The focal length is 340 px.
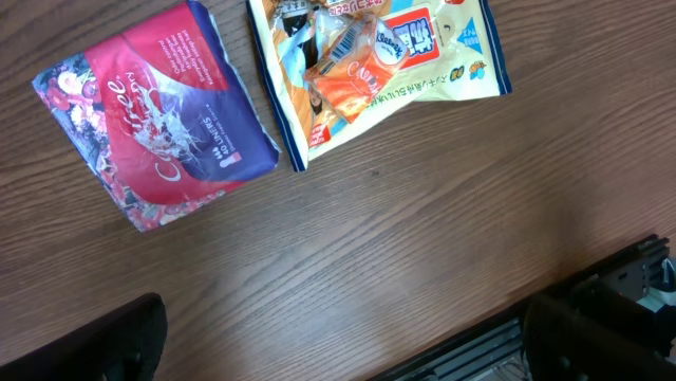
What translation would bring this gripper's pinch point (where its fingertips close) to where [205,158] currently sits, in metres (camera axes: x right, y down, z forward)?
(-0.098, -0.058, 0.157)

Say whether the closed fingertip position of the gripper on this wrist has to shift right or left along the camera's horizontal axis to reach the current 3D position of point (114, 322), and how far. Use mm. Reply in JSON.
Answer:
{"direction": "left", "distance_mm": 49}

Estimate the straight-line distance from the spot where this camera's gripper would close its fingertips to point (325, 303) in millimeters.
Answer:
296

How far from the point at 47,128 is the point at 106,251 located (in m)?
0.11

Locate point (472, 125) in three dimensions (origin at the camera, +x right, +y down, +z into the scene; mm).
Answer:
(143, -71, 368)

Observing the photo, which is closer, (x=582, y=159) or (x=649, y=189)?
(x=582, y=159)

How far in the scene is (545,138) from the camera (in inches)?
15.65

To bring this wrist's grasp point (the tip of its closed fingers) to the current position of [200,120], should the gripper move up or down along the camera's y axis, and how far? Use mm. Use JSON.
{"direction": "up", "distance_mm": 85}

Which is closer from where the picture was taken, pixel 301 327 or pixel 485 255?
pixel 301 327

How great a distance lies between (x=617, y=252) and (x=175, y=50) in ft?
1.93

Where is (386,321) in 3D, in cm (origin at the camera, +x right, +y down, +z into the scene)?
(5.5, 15.3, 40.5)

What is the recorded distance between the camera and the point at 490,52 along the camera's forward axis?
0.32 m

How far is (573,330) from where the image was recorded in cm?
7.2

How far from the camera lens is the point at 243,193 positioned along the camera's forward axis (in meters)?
0.32

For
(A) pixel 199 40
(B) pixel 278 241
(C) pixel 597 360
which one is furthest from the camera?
(B) pixel 278 241

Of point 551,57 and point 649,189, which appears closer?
point 551,57

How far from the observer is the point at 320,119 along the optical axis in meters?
0.30

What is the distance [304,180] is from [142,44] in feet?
0.56

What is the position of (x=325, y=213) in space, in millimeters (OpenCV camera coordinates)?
(-14, 22, 351)

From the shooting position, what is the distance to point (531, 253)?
17.25 inches

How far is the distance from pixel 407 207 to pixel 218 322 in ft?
0.76

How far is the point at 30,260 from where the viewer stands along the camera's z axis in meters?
0.29

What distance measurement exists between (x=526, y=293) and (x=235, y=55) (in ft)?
1.48

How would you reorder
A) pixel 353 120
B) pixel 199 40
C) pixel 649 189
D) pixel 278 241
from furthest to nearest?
pixel 649 189
pixel 278 241
pixel 353 120
pixel 199 40

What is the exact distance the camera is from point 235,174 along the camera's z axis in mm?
261

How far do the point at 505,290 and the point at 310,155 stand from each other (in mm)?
317

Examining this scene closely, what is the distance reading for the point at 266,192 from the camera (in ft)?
1.08
